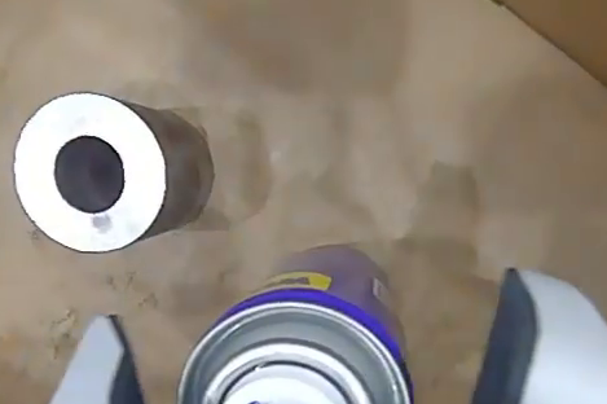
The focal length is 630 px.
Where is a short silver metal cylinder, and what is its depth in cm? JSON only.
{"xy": [96, 168], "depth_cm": 15.8}
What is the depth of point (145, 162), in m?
0.153
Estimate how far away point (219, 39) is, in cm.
20.0
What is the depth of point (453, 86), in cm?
20.0
